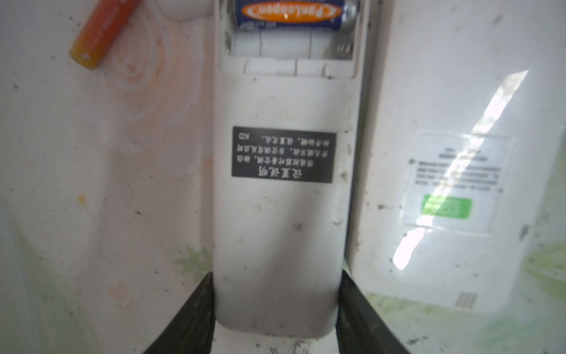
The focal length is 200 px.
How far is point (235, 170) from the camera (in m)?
0.073
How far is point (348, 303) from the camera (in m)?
0.076
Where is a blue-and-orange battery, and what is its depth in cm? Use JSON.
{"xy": [256, 14], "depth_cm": 6.9}
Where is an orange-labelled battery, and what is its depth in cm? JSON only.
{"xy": [110, 15], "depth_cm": 9.0}
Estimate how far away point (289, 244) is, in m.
0.075
